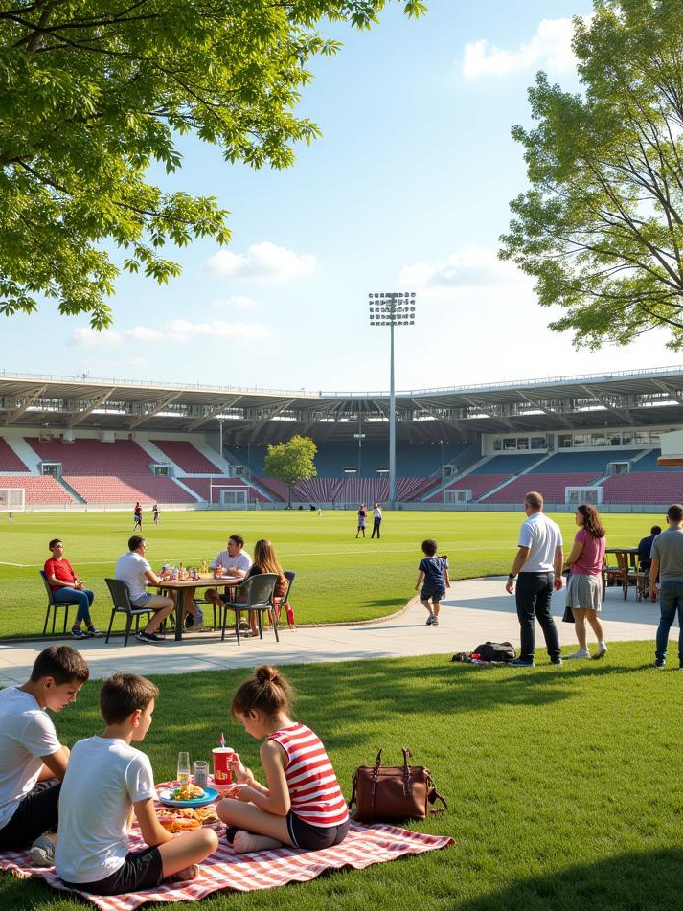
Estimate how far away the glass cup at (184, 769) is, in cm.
523.8
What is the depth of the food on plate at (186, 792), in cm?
508.2
